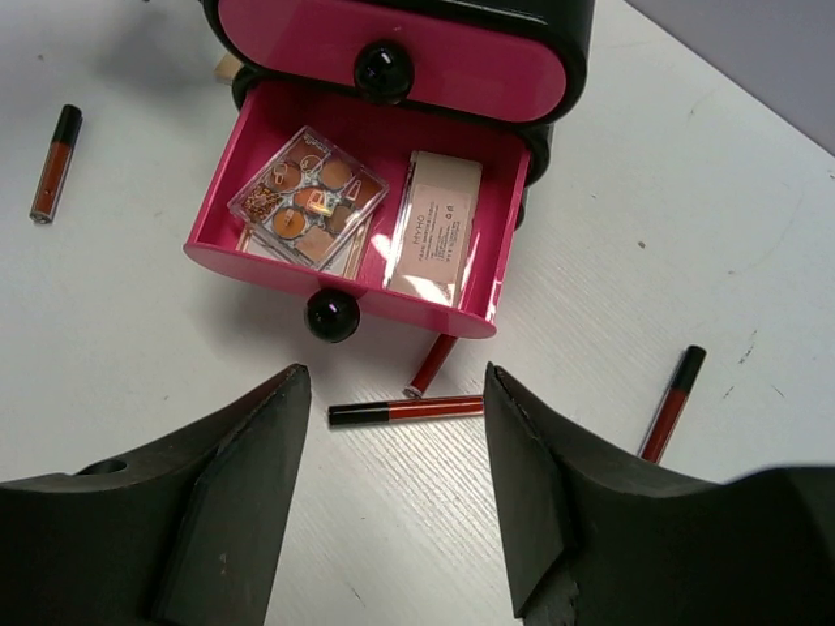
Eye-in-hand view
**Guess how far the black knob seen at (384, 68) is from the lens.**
Around 0.245 metres.

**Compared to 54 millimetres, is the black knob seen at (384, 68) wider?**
No.

